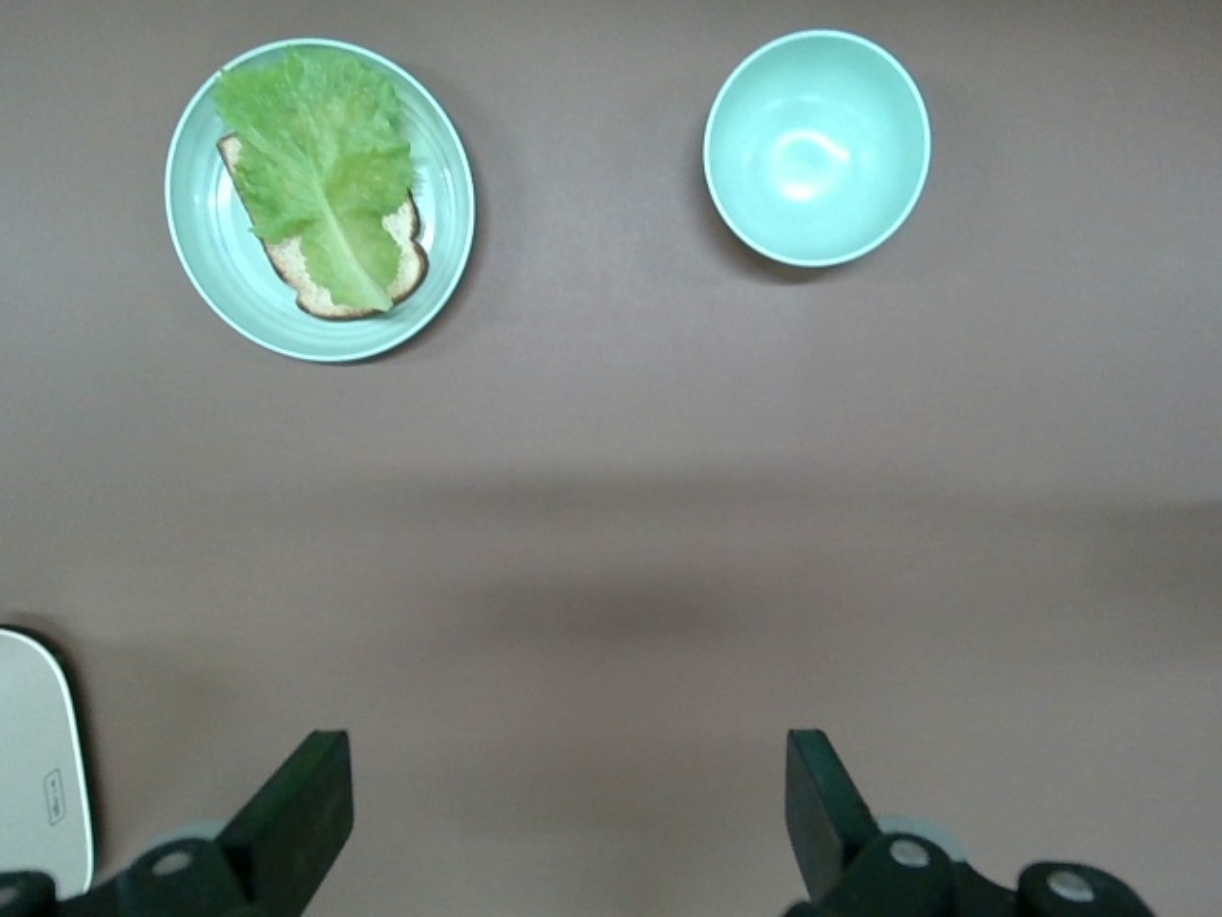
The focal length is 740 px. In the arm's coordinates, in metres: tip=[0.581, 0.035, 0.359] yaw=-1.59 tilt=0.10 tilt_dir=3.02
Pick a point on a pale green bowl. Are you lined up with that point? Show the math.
Pale green bowl: at (816, 134)
Where the gripper would land: (607, 456)
Gap right in the picture ≈ 0.140 m
Gap up in the picture ≈ 0.210 m
Picture right, in the arm's axes = (cos(yaw), sin(yaw)) = (cos(-1.59), sin(-1.59)) = (-0.019, -1.000)
Picture up, in the arm's axes = (-sin(yaw), cos(yaw)) = (1.000, -0.019)
Move = gap right * picture right + gap up * picture up = 0.140 * (-0.019, -1.000) + 0.210 * (1.000, -0.019) = (0.207, -0.144) m
Target = tip + move = (0.581, 0.035) + (0.207, -0.144) = (0.788, -0.109) m
Distance to move = sqrt(0.207^2 + (-0.144)^2) = 0.252 m
Lined up (within 0.02 m)? 0.252 >= 0.02, so no
